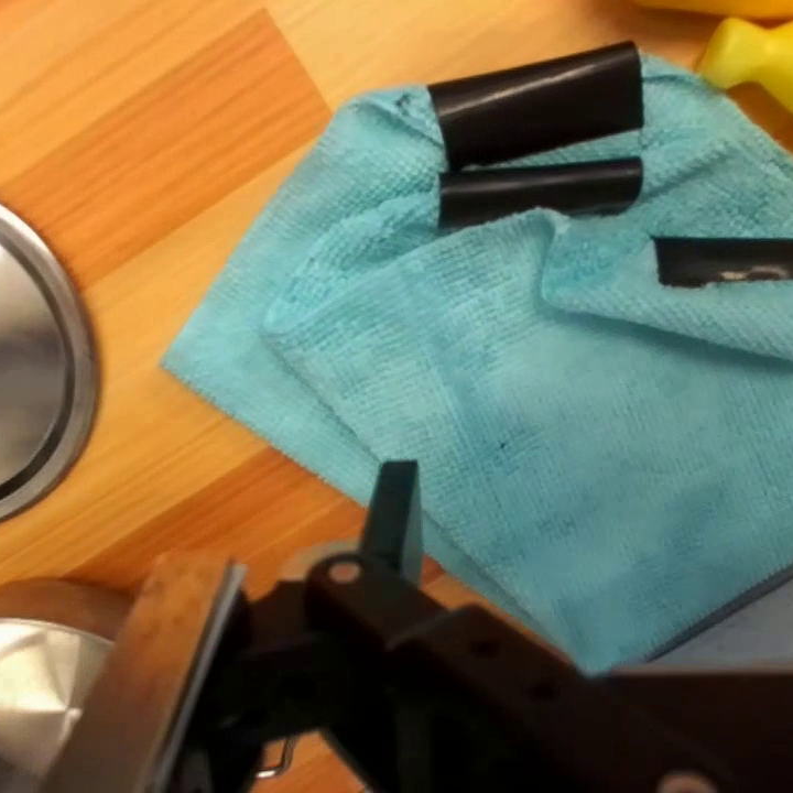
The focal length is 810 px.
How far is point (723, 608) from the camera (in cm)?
21.6
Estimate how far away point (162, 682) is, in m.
0.09
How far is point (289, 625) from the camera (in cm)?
11.1
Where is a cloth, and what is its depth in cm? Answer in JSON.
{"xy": [640, 422], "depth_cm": 20.7}
